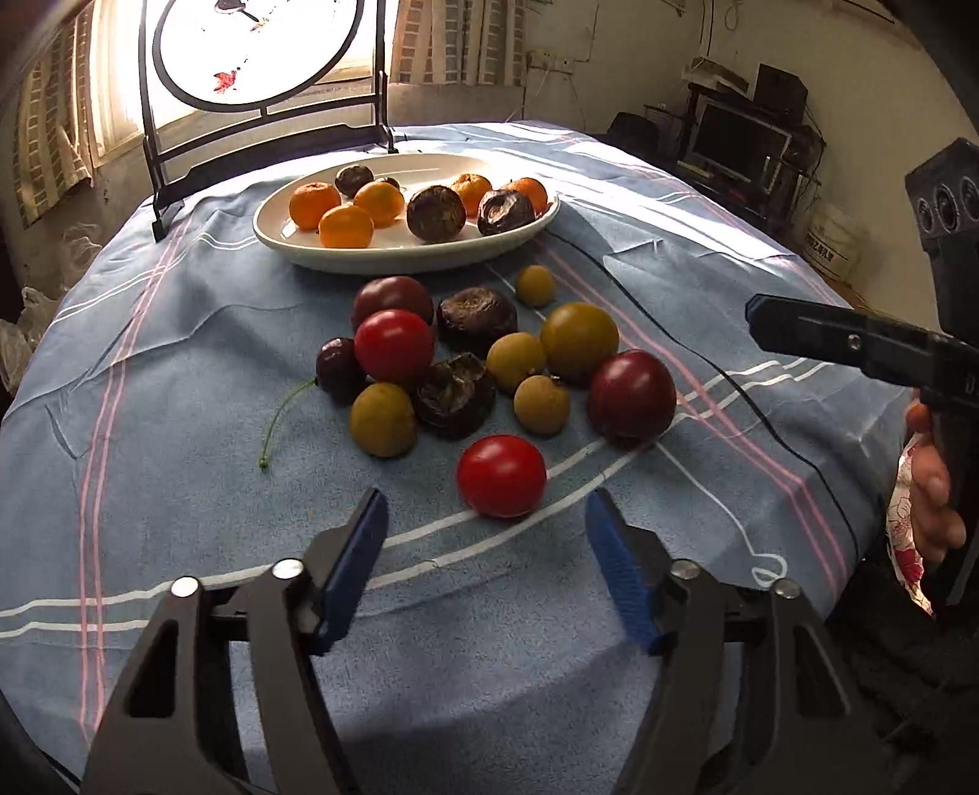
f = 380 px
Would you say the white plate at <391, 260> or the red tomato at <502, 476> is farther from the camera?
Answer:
The white plate
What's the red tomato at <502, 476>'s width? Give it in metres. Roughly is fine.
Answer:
0.03 metres
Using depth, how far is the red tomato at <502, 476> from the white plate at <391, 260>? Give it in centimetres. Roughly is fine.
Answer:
14 centimetres
